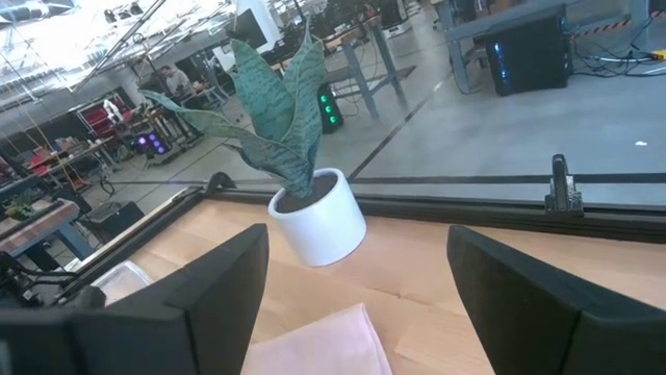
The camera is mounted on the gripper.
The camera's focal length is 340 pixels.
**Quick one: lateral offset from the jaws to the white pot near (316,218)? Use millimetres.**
Left 27mm

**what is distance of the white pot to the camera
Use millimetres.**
351mm

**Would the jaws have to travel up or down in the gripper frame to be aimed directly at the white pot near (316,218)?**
Down

